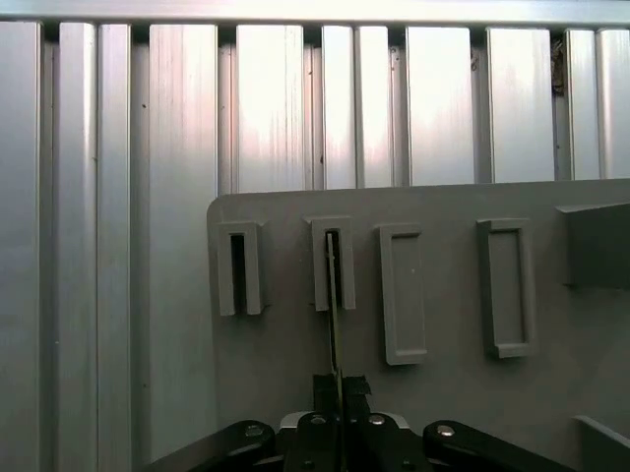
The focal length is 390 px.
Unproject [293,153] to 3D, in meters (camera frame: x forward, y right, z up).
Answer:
(0.181, -0.009, 0.041)

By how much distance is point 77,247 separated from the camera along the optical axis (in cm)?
17.6

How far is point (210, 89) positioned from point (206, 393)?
0.139 metres

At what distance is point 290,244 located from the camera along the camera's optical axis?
172 millimetres

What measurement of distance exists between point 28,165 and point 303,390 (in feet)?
0.527

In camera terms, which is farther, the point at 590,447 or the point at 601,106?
the point at 601,106

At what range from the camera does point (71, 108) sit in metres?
0.177

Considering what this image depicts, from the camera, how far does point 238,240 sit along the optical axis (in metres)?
0.155

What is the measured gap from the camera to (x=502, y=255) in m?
0.168

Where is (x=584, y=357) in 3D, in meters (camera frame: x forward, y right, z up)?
(0.177, 0.124, -0.053)

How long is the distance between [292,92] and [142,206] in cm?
8.7

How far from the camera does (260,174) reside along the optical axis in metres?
0.179

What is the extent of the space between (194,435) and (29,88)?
17.5 cm

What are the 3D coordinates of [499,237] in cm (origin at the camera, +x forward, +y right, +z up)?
(16.8, 8.0, 0.2)

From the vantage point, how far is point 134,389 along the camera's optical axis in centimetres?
17.5

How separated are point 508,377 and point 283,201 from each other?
12.9 cm

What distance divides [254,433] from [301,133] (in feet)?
0.420

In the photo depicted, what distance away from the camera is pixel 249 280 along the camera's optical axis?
0.150 meters

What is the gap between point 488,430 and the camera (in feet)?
0.573
